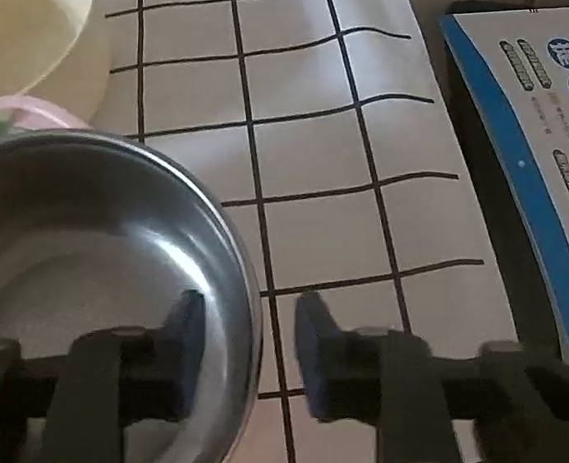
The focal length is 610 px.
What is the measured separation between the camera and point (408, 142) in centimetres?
25.3

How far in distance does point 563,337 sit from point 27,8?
0.508 metres

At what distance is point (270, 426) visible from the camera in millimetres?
207

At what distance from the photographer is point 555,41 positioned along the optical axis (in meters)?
0.662

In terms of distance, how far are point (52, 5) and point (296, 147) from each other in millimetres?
137

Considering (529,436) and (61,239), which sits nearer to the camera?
(529,436)

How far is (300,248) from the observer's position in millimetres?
236

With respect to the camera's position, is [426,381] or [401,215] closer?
[426,381]

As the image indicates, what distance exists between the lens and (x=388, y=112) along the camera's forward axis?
258 millimetres

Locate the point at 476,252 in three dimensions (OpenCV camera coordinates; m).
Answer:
(0.077, 0.009, 0.235)

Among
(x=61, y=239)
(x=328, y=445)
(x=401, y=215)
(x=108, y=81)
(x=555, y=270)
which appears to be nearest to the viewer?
(x=61, y=239)

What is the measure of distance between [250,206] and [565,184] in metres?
0.457

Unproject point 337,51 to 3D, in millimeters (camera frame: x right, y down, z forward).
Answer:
(25, -83, 273)

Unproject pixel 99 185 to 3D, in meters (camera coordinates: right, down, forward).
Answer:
(-0.053, -0.013, 0.169)

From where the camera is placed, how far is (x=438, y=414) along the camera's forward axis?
0.074 metres

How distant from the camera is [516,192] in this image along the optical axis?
57.8 centimetres

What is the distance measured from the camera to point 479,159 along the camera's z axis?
61.2 cm

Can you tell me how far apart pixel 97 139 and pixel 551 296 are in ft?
1.626

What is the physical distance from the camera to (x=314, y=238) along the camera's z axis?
23.8 cm

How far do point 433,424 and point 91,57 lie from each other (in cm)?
20.9

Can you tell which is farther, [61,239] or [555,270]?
[555,270]

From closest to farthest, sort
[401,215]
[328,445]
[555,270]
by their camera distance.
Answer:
[328,445]
[401,215]
[555,270]

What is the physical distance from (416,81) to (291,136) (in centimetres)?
6.4
